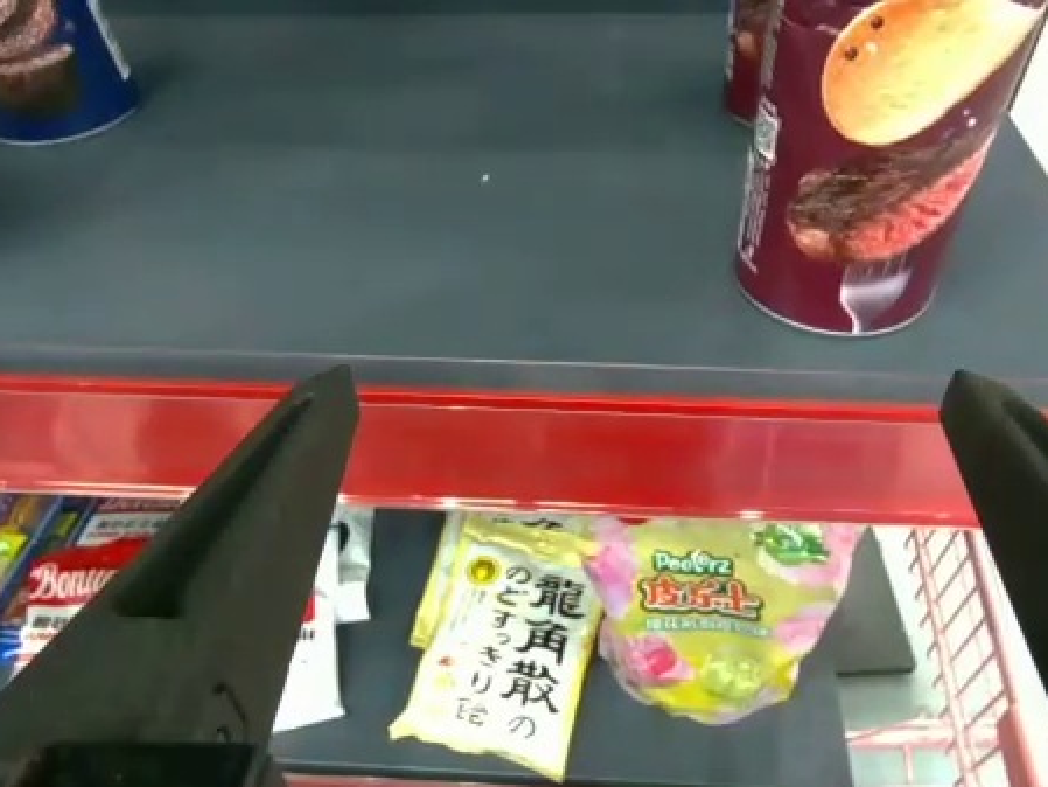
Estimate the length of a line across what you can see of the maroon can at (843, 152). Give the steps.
True size ~ 6.2 cm
Endpoints: (753, 138), (979, 173)
Apparent size = sqrt((979 - 753)**2 + (173 - 138)**2) = 229 px
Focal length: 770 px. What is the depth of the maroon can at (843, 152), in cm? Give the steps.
Distance from the camera = focal length * true size / apparent size = 770 * 6.2 / 229 = 20.8 cm
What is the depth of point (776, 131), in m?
0.209
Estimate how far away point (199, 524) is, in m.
0.088
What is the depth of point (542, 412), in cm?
23.5
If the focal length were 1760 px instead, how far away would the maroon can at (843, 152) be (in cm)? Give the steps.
Distance from the camera = focal length * true size / apparent size = 1760 * 6.2 / 229 = 47.7 cm
